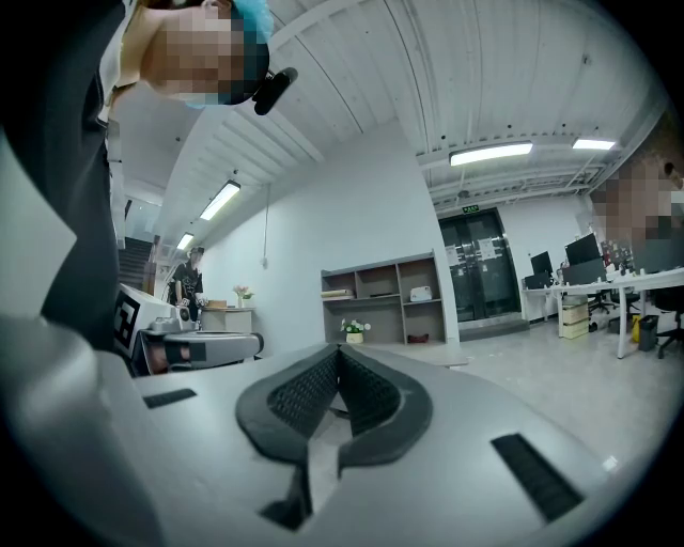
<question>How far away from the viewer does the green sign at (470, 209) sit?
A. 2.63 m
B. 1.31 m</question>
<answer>A. 2.63 m</answer>
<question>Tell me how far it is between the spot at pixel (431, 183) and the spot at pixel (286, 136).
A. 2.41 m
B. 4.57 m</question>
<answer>A. 2.41 m</answer>
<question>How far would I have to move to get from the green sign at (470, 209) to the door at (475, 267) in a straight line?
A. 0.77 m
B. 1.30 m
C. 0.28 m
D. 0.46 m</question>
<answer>B. 1.30 m</answer>
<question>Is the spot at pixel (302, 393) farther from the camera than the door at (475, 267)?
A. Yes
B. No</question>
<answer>B. No</answer>
